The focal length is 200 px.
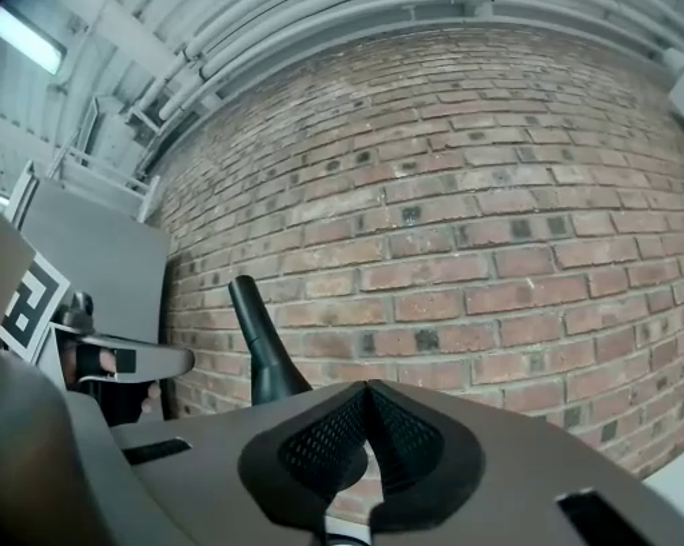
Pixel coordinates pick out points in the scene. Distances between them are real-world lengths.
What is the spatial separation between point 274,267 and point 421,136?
458mm

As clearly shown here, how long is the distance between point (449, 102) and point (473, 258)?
0.437m

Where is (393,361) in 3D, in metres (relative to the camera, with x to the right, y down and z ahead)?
(0.085, 0.151, 0.319)

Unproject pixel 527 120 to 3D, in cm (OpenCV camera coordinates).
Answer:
(42.6, -37.8, 29.6)

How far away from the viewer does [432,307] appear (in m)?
0.311

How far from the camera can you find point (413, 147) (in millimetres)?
397

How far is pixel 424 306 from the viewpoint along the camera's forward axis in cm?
31.7

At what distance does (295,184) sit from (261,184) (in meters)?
0.139

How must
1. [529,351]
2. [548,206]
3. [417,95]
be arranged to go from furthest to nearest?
[417,95], [548,206], [529,351]

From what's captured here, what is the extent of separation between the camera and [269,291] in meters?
0.458

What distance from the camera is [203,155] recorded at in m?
0.853

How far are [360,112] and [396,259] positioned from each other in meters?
0.457

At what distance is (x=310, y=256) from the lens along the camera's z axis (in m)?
0.432

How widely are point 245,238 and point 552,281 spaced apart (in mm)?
695

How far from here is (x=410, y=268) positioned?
341 millimetres

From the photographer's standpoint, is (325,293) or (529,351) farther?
(325,293)

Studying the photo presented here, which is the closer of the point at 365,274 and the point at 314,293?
the point at 365,274

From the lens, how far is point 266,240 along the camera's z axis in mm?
499

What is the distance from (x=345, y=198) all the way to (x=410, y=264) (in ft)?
0.689

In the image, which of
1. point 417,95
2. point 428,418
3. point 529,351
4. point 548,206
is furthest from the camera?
point 417,95

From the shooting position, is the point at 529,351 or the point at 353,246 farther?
the point at 353,246

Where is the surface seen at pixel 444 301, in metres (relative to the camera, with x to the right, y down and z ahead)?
(0.168, 0.047, 0.305)

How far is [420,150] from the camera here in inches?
15.28
